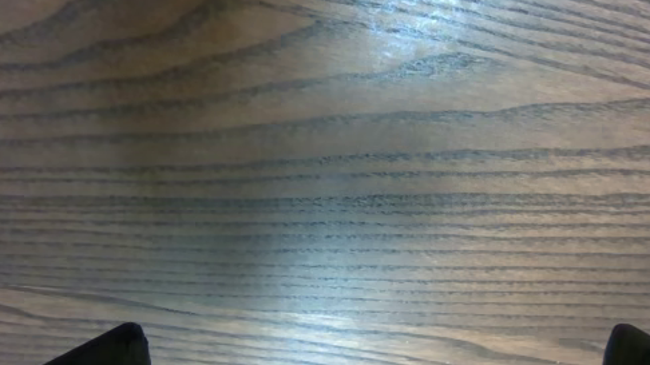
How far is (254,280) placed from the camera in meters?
0.182

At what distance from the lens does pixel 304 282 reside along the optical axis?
0.183 metres

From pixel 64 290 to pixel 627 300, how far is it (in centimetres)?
24.7

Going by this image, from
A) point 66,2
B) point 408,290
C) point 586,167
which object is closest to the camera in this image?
point 66,2

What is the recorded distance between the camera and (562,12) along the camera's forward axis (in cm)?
14.1

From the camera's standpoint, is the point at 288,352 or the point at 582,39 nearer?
the point at 582,39

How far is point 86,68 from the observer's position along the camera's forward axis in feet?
0.489

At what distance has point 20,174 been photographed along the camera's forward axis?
6.43 inches

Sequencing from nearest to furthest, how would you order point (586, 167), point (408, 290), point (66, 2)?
point (66, 2), point (586, 167), point (408, 290)

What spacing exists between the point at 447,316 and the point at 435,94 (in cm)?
10.1

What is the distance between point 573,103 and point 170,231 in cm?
16.0

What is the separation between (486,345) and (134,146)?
0.174m

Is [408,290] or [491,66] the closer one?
[491,66]

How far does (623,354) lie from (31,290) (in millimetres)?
203

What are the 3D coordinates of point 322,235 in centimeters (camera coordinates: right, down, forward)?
(0.0, 2.1, 17.4)

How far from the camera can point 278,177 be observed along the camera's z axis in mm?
164

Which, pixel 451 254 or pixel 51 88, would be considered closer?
pixel 51 88

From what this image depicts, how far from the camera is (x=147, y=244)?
0.175 metres

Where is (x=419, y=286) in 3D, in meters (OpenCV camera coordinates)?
(0.041, 0.045, 0.184)

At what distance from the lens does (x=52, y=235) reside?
0.173m

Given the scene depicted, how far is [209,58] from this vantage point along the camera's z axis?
0.485ft

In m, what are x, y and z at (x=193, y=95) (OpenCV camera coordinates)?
(-0.044, -0.029, 0.153)

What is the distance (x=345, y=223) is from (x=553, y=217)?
86mm
